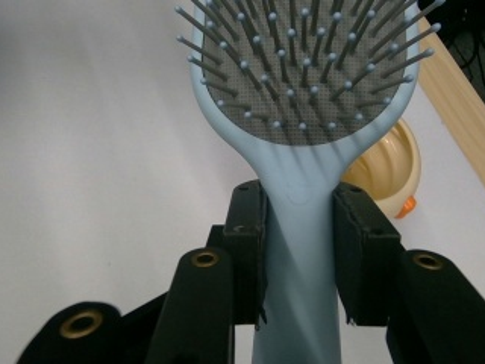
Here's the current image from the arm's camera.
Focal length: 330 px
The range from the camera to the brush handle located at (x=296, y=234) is 7.8cm.
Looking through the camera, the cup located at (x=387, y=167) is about 24.2cm away.
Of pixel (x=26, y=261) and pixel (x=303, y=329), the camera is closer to pixel (x=303, y=329).
